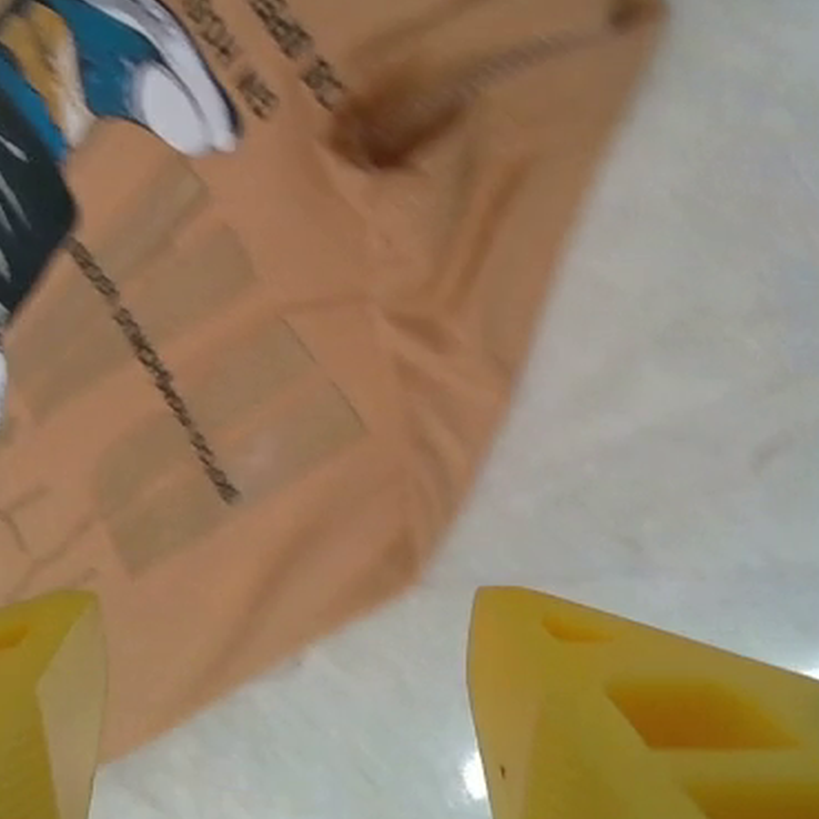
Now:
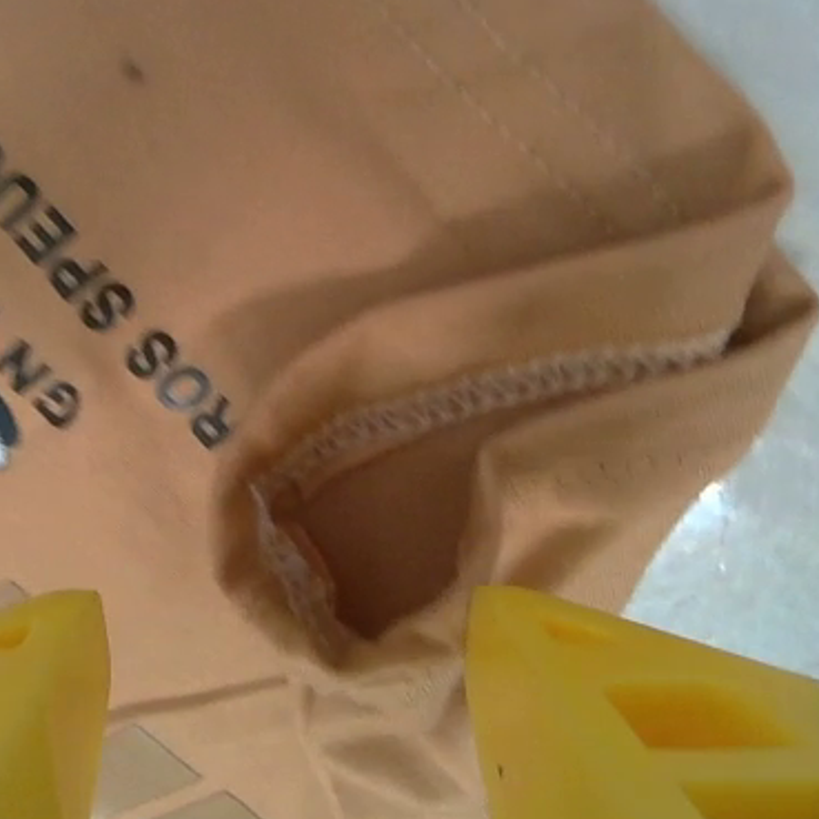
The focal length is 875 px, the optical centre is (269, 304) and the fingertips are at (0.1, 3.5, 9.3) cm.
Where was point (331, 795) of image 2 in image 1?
[394, 375]
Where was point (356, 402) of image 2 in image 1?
[417, 89]
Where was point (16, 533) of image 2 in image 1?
[233, 192]
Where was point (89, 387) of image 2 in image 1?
[284, 94]
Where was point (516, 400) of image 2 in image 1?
[495, 67]
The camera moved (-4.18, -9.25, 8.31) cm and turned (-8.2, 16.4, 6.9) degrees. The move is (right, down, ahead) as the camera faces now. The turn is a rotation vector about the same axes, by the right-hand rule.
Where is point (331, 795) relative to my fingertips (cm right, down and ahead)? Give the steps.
In image 1: (394, 375)
Lens distortion: small
Without the rotation = (394, 375) rotated by (8.2, -16.4, -6.9) degrees = (142, 249)
Parallax in y = 249 - 795 = -546 px
Pixels from centre = 249 - 304 = -55 px
Depth = (focal length * move down - pixels from centre * move ahead) / parallax = (875 * (-9.25) - (-55) * 8.31) / (-546) = (-8093.75 - (-457.05)) / (-546) = -7636.7 / (-546) = 14.0 cm
Right of the camera = (x - centre x) * depth / focal length = (331 - 269) * 14.0 / 875 = 1.0 cm
Down from the camera = (y - centre y) * depth / focal length = (795 - 304) * 14.0 / 875 = 7.9 cm
From the fingertips = (right, down, depth) - fingertips = (1.0, 7.9, 14.0) - (0.1, 3.5, 9.3) = (0.9, 4.4, 4.7) cm
If I closed now, would that point be between the fingertips? no
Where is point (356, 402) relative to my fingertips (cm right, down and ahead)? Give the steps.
In image 1: (417, 89)
Lens distortion: small
Without the rotation = (417, 89) rotated by (8.2, -16.4, -6.9) degrees = (130, -51)
Parallax in y = -51 - 402 = -453 px
Pixels from centre = -51 - 304 = -355 px
Depth = (focal length * move down - pixels from centre * move ahead) / parallax = (875 * (-9.25) - (-355) * 8.31) / (-453) = (-8093.75 - (-2950.05)) / (-453) = -5143.7 / (-453) = 11.4 cm
Right of the camera = (x - centre x) * depth / focal length = (356 - 269) * 11.4 / 875 = 1.1 cm
Down from the camera = (y - centre y) * depth / focal length = (402 - 304) * 11.4 / 875 = 1.3 cm
From the fingertips = (right, down, depth) - fingertips = (1.1, 1.3, 11.4) - (0.1, 3.5, 9.3) = (1.0, -2.2, 2.1) cm
If I closed now, would that point be between the fingertips? no
